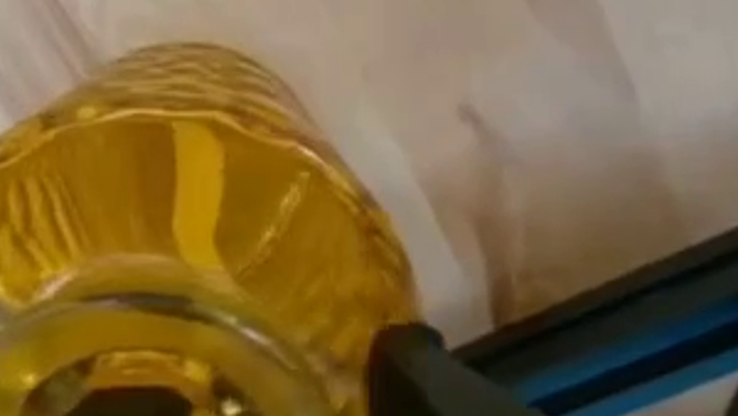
distance the yellow ribbed vase at pixel column 161, row 272 and pixel column 525, row 212
Use a full sentence. Answer: The vector from the yellow ribbed vase at pixel column 161, row 272 to pixel column 525, row 212 has a length of 11.5 cm.
pixel column 603, row 242 vs the yellow ribbed vase at pixel column 161, row 272, which is further away
Use a full sentence. Answer: Of the pair pixel column 603, row 242 and the yellow ribbed vase at pixel column 161, row 272, the one farther out is pixel column 603, row 242.
what depth is pixel column 611, row 390 at
Use a full sentence. Answer: In this image, the depth of pixel column 611, row 390 is roughly 18.7 cm.
Does pixel column 525, row 212 lie farther from the camera than pixel column 412, row 340? True or false? Answer: True.
Tell me the distance between the camera and pixel column 525, row 227. Use a full sentence. Answer: From the lens, pixel column 525, row 227 is about 18.5 cm away.
What's the depth to pixel column 456, row 232? Use a full sentence. Answer: Pixel column 456, row 232 sits 18.3 cm from the camera.
What is the distance between the camera and pixel column 468, row 272? Use a full sentence. Answer: Pixel column 468, row 272 appears at a camera distance of 18.7 cm.
